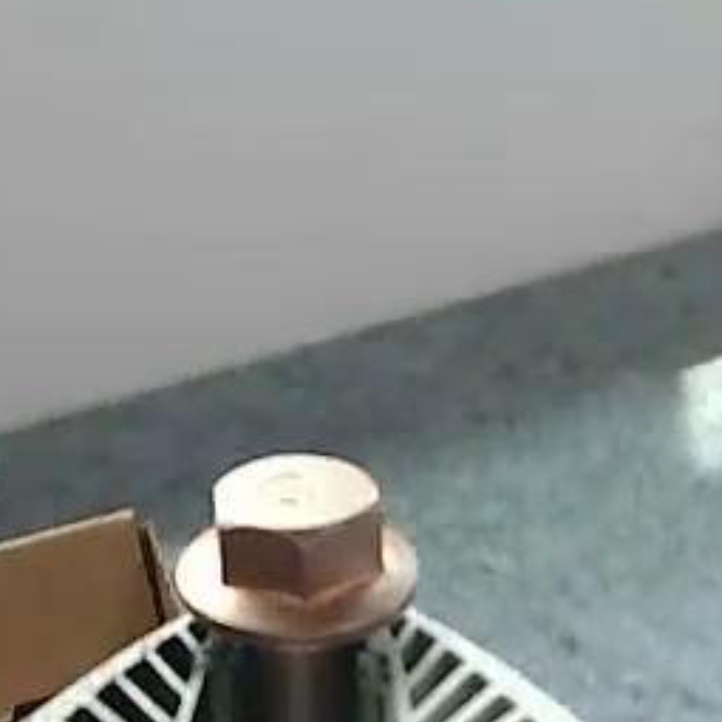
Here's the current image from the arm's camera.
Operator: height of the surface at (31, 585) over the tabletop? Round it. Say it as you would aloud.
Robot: four centimetres
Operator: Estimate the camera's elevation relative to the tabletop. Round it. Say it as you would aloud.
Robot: thirty centimetres
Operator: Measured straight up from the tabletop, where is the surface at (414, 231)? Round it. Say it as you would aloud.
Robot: four centimetres
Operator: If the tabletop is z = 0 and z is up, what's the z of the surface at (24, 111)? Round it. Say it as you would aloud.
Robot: thirteen centimetres
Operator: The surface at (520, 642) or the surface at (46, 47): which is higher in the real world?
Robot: the surface at (46, 47)
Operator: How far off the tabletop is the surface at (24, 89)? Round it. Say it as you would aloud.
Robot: fourteen centimetres
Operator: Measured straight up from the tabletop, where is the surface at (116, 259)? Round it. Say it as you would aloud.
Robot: six centimetres
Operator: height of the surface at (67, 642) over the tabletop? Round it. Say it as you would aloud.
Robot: two centimetres
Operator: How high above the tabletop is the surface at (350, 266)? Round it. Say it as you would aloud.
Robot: three centimetres
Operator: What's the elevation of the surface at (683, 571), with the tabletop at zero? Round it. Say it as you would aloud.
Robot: zero centimetres
